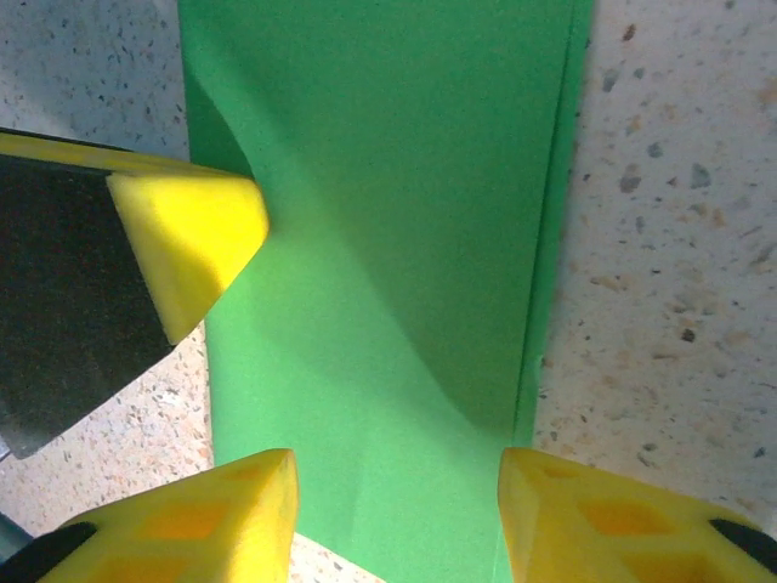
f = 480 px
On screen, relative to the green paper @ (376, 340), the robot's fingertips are lower.
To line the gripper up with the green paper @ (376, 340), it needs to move 5mm to the left.
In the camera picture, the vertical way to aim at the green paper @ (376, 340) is up.
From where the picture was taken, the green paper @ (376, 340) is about 112mm away.
